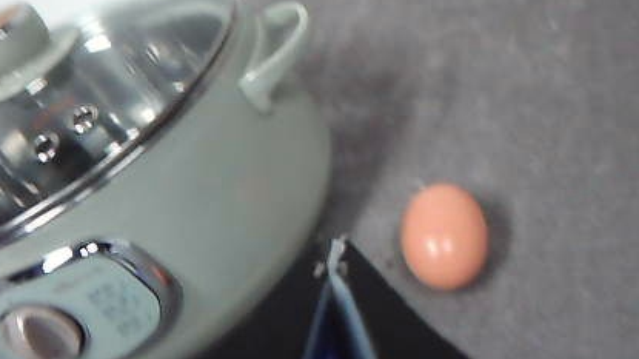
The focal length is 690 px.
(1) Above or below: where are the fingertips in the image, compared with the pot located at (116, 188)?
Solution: below
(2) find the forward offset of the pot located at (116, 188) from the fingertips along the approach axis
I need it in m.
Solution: 0.170 meters
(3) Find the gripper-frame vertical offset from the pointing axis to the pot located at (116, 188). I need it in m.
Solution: 0.069 meters down
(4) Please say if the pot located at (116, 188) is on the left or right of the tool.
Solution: left
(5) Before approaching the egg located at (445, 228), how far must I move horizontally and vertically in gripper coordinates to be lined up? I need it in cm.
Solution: 5.6 centimeters right and 9.7 centimeters down
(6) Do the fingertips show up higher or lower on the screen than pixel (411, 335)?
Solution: higher
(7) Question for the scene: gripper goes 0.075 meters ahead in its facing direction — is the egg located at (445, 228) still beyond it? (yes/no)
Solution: yes
